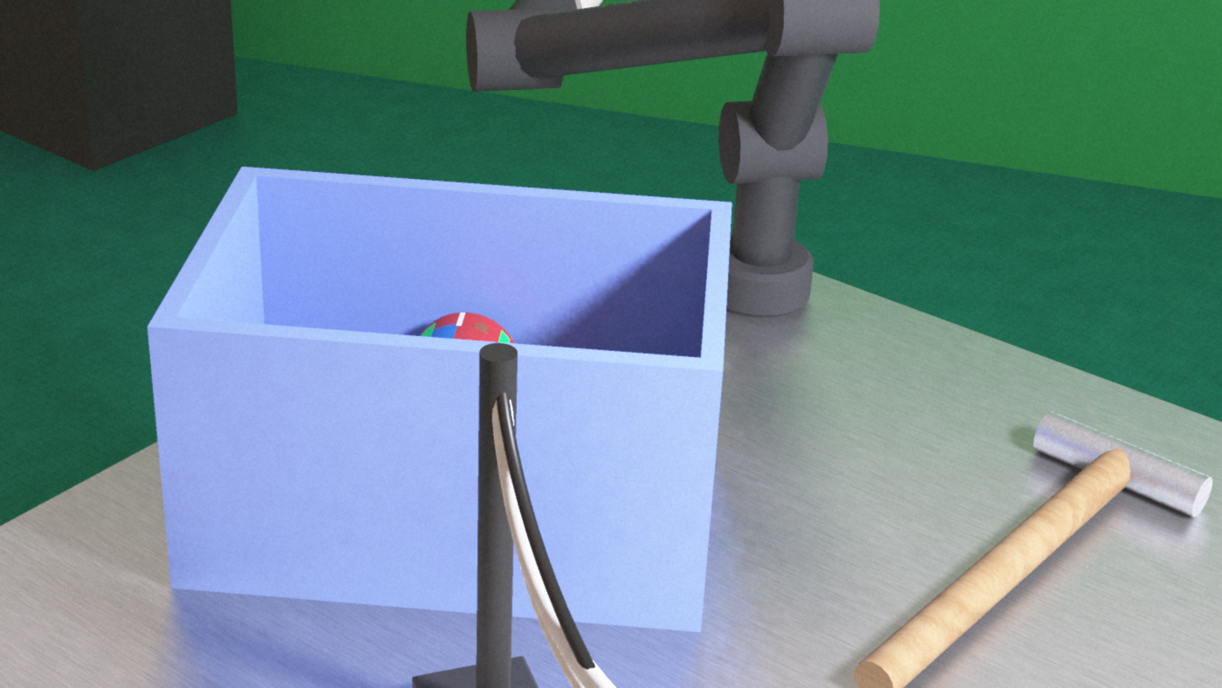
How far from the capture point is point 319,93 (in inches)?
156.34

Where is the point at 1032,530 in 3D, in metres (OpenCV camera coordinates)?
(0.247, 0.109, 1.116)

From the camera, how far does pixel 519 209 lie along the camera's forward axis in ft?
3.772

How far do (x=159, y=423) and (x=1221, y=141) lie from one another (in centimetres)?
302.9

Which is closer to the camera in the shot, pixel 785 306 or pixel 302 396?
pixel 302 396

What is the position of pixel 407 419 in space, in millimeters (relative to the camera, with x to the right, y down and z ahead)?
(-108, 40, 1006)

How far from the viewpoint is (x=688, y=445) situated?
1.001m

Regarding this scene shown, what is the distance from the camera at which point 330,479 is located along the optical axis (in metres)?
1.030

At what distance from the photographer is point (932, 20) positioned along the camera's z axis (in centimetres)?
369.3

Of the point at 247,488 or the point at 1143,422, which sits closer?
the point at 247,488

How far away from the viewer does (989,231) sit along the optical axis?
3.544m

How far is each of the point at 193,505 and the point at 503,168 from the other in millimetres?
2680

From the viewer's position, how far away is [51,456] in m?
2.771

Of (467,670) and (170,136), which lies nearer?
(467,670)

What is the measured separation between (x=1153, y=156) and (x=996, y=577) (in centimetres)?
280.7

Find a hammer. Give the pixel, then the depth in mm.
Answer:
[1033,540], 1110 mm

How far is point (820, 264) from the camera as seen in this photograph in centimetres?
339.8

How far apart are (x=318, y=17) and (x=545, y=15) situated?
2.777 m
